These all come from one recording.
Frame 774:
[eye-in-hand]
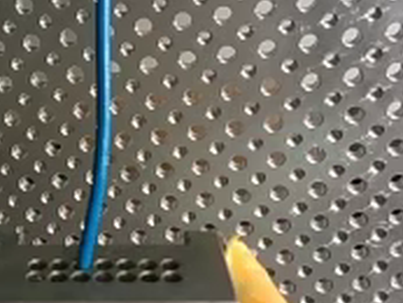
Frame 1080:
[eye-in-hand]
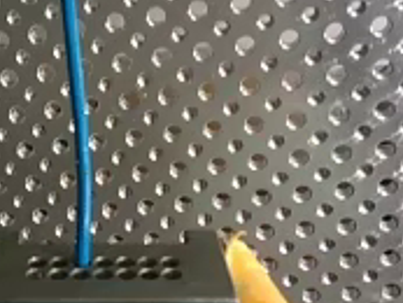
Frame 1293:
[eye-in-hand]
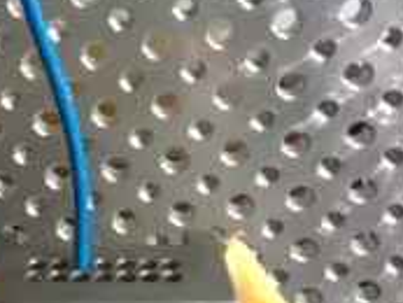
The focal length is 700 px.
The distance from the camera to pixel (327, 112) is 23.8 centimeters.
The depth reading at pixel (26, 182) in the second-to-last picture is 37.4 centimeters.
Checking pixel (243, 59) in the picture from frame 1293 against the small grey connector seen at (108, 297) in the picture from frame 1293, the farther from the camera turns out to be pixel (243, 59) in the picture from frame 1293.
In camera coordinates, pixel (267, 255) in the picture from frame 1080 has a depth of 38.3 centimeters.
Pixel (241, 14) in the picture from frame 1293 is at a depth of 22.3 centimeters.
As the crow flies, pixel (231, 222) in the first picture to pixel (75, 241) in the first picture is 9.2 centimeters.
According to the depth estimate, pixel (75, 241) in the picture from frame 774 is 41.0 centimeters from the camera.
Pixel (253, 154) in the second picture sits 36.3 centimeters from the camera.
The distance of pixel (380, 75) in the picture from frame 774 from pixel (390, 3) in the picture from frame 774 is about 3.5 centimeters.
